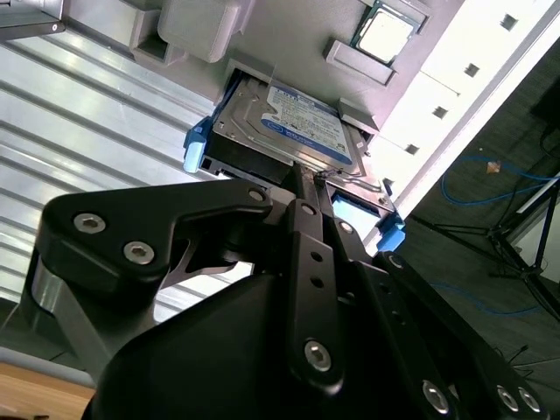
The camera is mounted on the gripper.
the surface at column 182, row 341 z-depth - 6.2 cm.
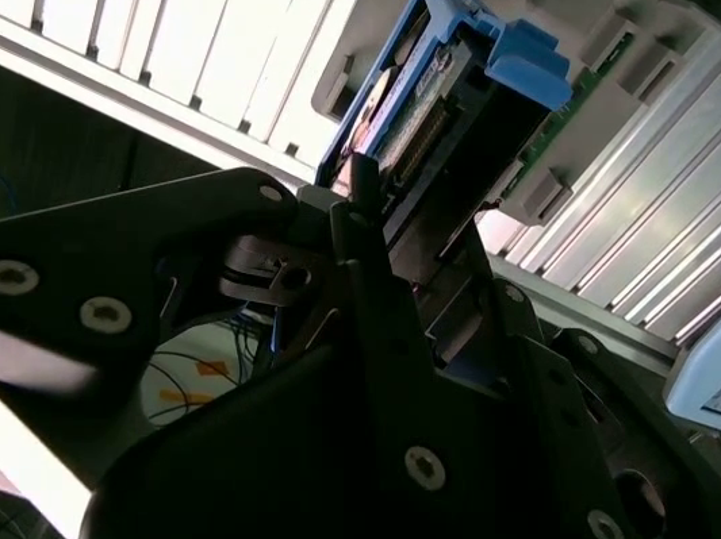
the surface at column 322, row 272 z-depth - 11.5 cm.
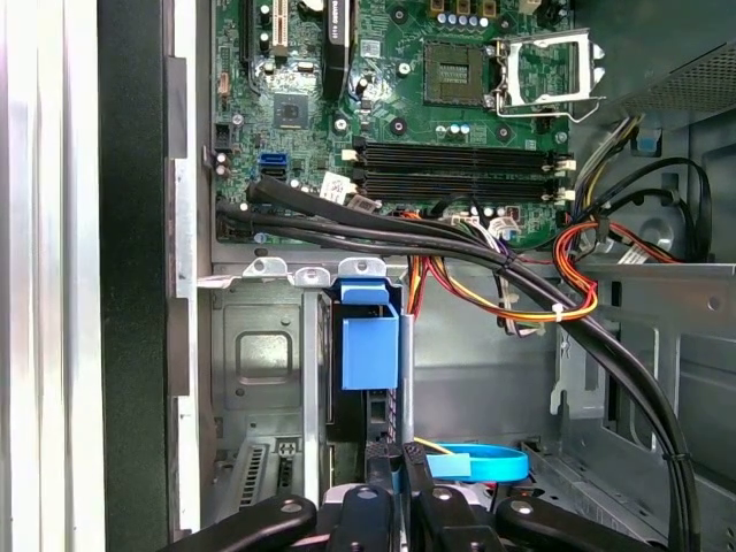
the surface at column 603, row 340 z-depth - 23.5 cm.
